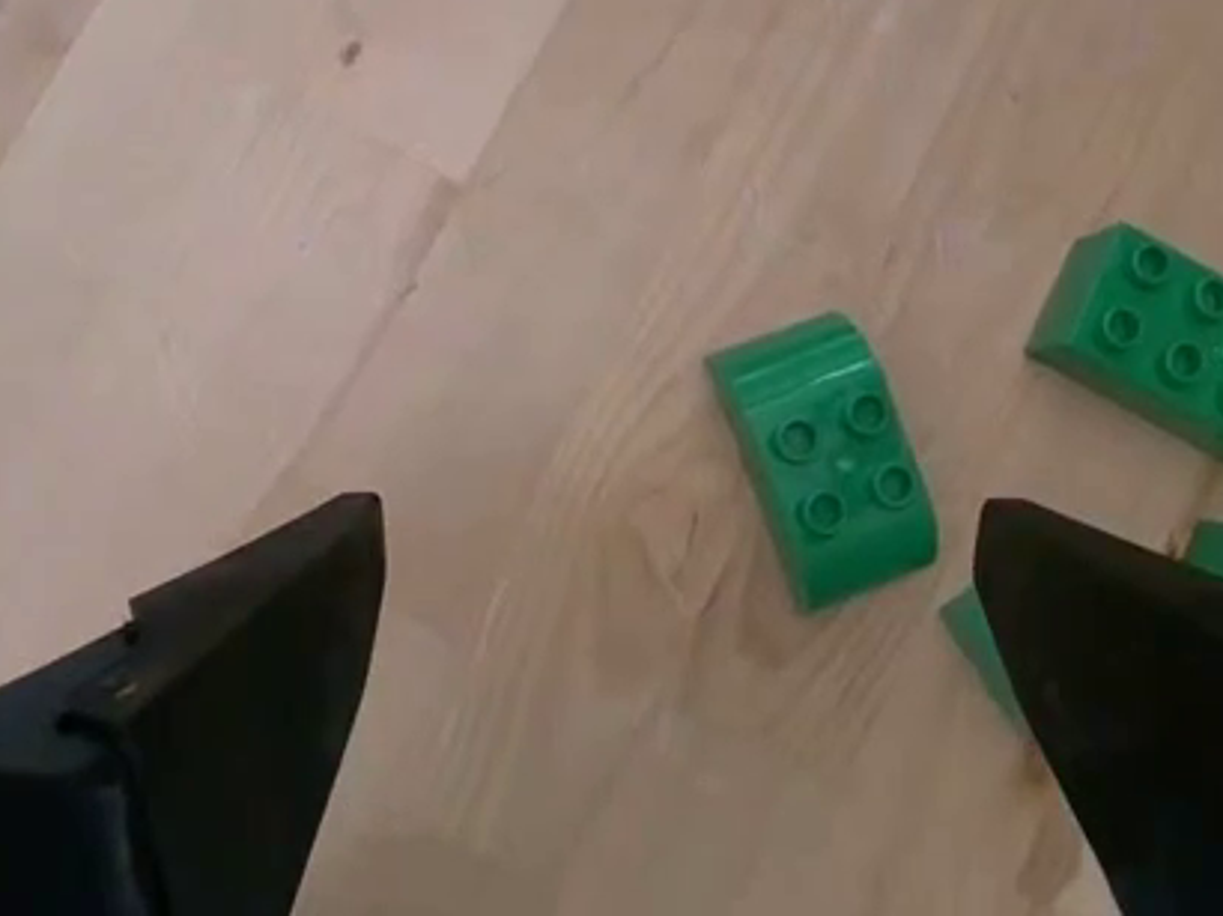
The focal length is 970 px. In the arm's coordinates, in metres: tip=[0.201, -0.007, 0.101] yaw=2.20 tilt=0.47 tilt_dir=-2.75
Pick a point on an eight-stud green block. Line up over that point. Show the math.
Eight-stud green block: at (1194, 353)
Where the gripper would land: (578, 526)
Error right in the image: about 0.136 m
Error up in the image: about 0.038 m
Image right, in the arm's axes = (cos(yaw), sin(yaw)) = (cos(2.20), sin(2.20)) = (-0.589, 0.808)
Image up, in the arm's axes = (-sin(yaw), cos(yaw)) = (-0.808, -0.589)
Move = error right * image right + error up * image up = 0.136 * (-0.589, 0.808) + 0.038 * (-0.808, -0.589) = (-0.111, 0.088) m
Target = tip + move = (0.201, -0.007) + (-0.111, 0.088) = (0.090, 0.081) m
Length of the move = sqrt((-0.111)^2 + 0.088^2) = 0.142 m
Lined up before moving (within 0.02 m)? 0.142 >= 0.02, so no
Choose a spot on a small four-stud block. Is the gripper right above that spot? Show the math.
Small four-stud block: at (824, 458)
Where the gripper would land: (578, 526)
Error right in the image: about 0.051 m
Error up in the image: about 0.015 m
Image right, in the arm's axes = (cos(yaw), sin(yaw)) = (cos(2.20), sin(2.20)) = (-0.589, 0.808)
Image up, in the arm's axes = (-sin(yaw), cos(yaw)) = (-0.808, -0.589)
Move = error right * image right + error up * image up = 0.051 * (-0.589, 0.808) + 0.015 * (-0.808, -0.589) = (-0.042, 0.032) m
Target = tip + move = (0.201, -0.007) + (-0.042, 0.032) = (0.159, 0.025) m
Length of the move = sqrt((-0.042)^2 + 0.032^2) = 0.053 m
Lined up (within 0.02 m)? 0.053 >= 0.02, so no
